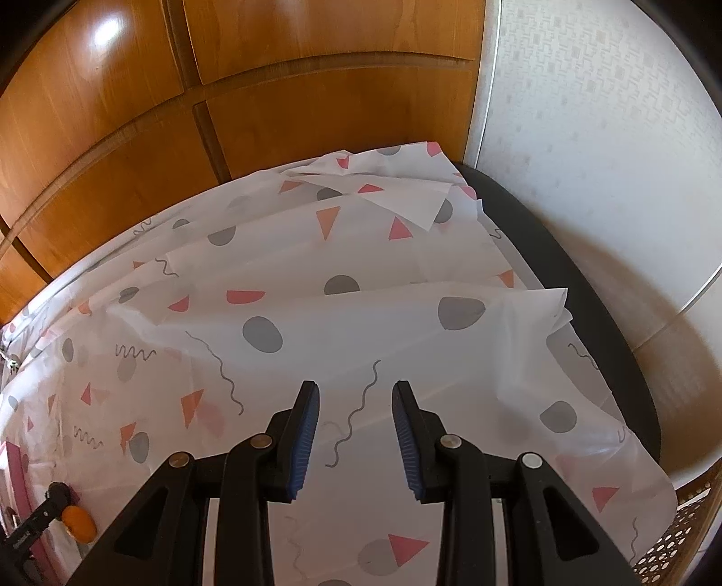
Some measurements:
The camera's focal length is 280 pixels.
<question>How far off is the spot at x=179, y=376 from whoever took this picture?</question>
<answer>Close to 20.0 centimeters.</answer>
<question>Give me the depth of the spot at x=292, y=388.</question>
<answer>19.3 centimeters or so.</answer>
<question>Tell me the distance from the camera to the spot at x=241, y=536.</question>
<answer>Its depth is about 4.1 centimeters.</answer>
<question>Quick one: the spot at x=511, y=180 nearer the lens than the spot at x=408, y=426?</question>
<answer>no</answer>
